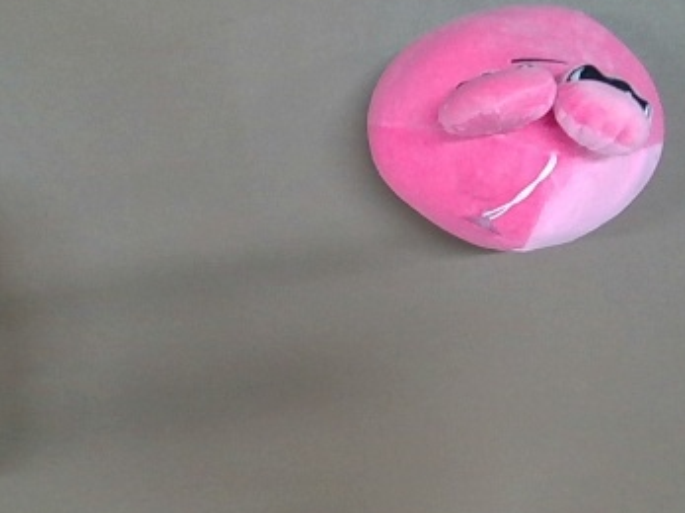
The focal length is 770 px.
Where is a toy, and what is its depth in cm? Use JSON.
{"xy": [522, 150], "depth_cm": 43.9}
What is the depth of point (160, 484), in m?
0.658
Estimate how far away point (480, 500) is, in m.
0.638
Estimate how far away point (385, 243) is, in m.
0.600
